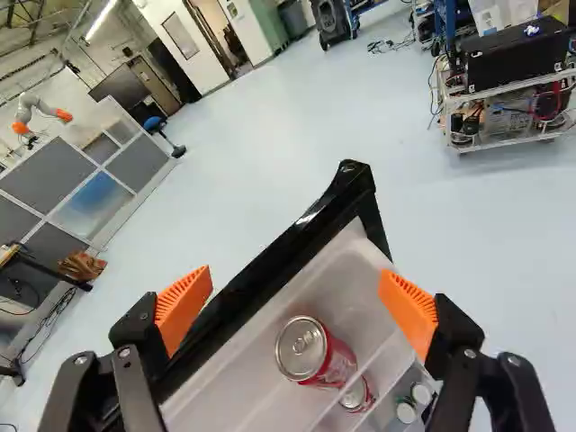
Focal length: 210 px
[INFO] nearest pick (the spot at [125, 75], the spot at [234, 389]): spot at [234, 389]
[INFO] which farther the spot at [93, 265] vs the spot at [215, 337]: spot at [93, 265]
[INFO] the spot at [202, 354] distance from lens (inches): 6.7
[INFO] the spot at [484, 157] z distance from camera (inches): 41.8
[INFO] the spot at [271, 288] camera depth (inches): 7.3
